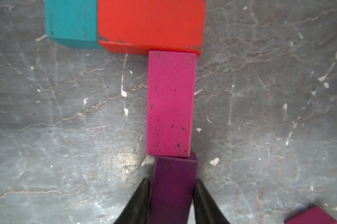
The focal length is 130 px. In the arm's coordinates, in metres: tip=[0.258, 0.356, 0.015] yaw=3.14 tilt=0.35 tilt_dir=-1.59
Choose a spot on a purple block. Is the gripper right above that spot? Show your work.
Purple block: at (173, 189)
Going straight down, the gripper lands at: (173, 183)
Error right in the image ≈ 0.000 m
Error up in the image ≈ 0.005 m, after correcting for the viewing angle (in raw pixels, the point is below the landing spot)
Image right, in the arm's axes = (cos(yaw), sin(yaw)) = (cos(3.14), sin(3.14)) = (-1.000, 0.002)
Image up, in the arm's axes = (-sin(yaw), cos(yaw)) = (-0.002, -1.000)
Move = error right × image right + error up × image up = 0.000 × (-1.000, 0.002) + 0.005 × (-0.002, -1.000) = (0.000, -0.005) m
Target = tip + move = (0.258, 0.356) + (0.000, -0.005) = (0.258, 0.351) m
Distance to move = √(0.000² + (-0.005)²) = 0.005 m
Lined up (within 0.02 m)? 0.005 < 0.02, so yes
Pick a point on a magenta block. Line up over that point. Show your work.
Magenta block: at (170, 102)
Going straight down, the gripper lands at: (173, 183)
Error right in the image ≈ -0.002 m
Error up in the image ≈ 0.058 m
Image right, in the arm's axes = (cos(yaw), sin(yaw)) = (cos(3.14), sin(3.14)) = (-1.000, 0.002)
Image up, in the arm's axes = (-sin(yaw), cos(yaw)) = (-0.002, -1.000)
Move = error right × image right + error up × image up = -0.002 × (-1.000, 0.002) + 0.058 × (-0.002, -1.000) = (0.002, -0.058) m
Target = tip + move = (0.258, 0.356) + (0.002, -0.058) = (0.260, 0.298) m
Distance to move = √(0.002² + (-0.058)²) = 0.058 m
Lined up to begin with (within 0.02 m)? 0.058 ≥ 0.02, so no
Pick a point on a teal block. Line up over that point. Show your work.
Teal block: at (71, 21)
Going straight down, the gripper lands at: (173, 183)
Error right in the image ≈ -0.056 m
Error up in the image ≈ 0.100 m
Image right, in the arm's axes = (cos(yaw), sin(yaw)) = (cos(3.14), sin(3.14)) = (-1.000, 0.002)
Image up, in the arm's axes = (-sin(yaw), cos(yaw)) = (-0.002, -1.000)
Move = error right × image right + error up × image up = -0.056 × (-1.000, 0.002) + 0.100 × (-0.002, -1.000) = (0.056, -0.100) m
Target = tip + move = (0.258, 0.356) + (0.056, -0.100) = (0.314, 0.256) m
Distance to move = √(0.056² + (-0.100)²) = 0.115 m
Lined up to begin with (within 0.02 m)? 0.115 ≥ 0.02, so no
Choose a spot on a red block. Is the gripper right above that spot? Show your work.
Red block: at (152, 25)
Going straight down, the gripper lands at: (173, 183)
Error right in the image ≈ -0.012 m
Error up in the image ≈ 0.098 m
Image right, in the arm's axes = (cos(yaw), sin(yaw)) = (cos(3.14), sin(3.14)) = (-1.000, 0.002)
Image up, in the arm's axes = (-sin(yaw), cos(yaw)) = (-0.002, -1.000)
Move = error right × image right + error up × image up = -0.012 × (-1.000, 0.002) + 0.098 × (-0.002, -1.000) = (0.012, -0.098) m
Target = tip + move = (0.258, 0.356) + (0.012, -0.098) = (0.270, 0.258) m
Distance to move = √(0.012² + (-0.098)²) = 0.099 m
Lined up (within 0.02 m)? 0.099 ≥ 0.02, so no
